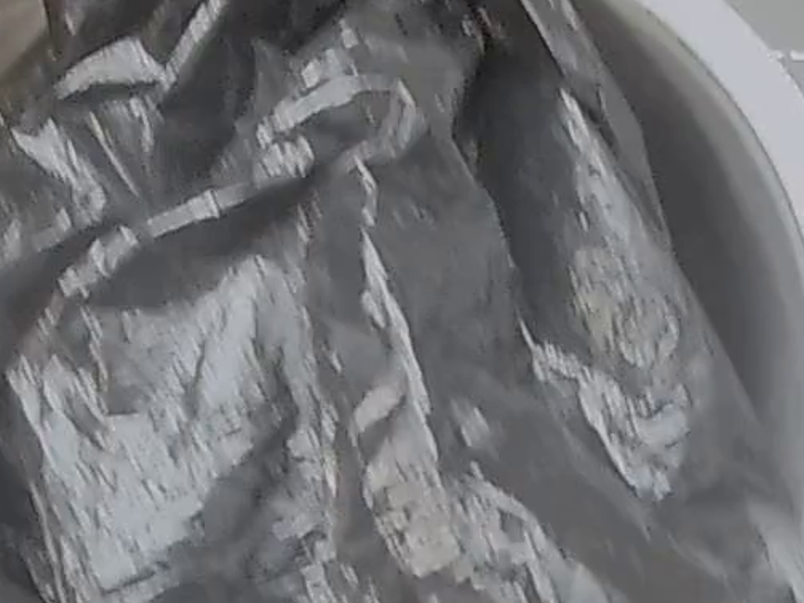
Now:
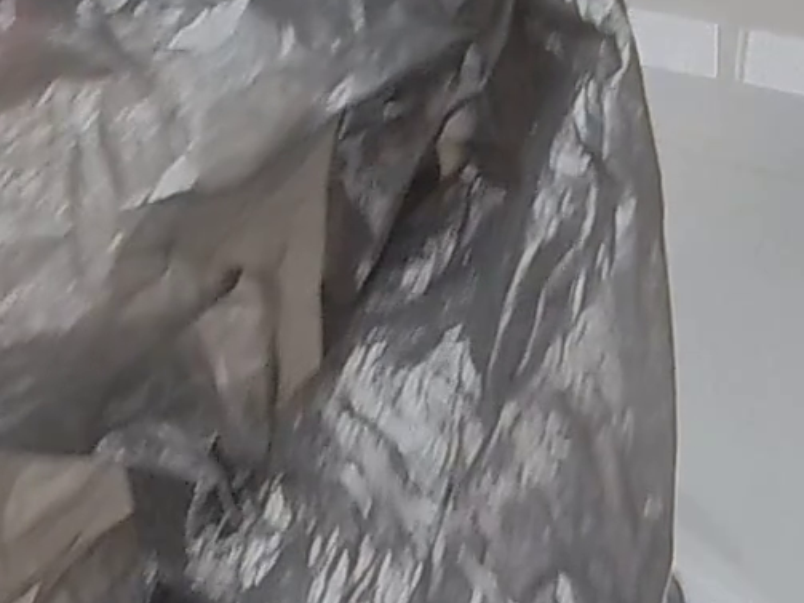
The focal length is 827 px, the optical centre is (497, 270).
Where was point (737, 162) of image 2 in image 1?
out of view
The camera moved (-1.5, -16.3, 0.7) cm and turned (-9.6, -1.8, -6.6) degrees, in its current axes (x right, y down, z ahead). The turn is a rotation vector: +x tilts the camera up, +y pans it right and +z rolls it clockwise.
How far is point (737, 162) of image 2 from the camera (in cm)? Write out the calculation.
Match in image 1: out of view, so can't triangulate
Depth by eye ≈ 39.2 cm
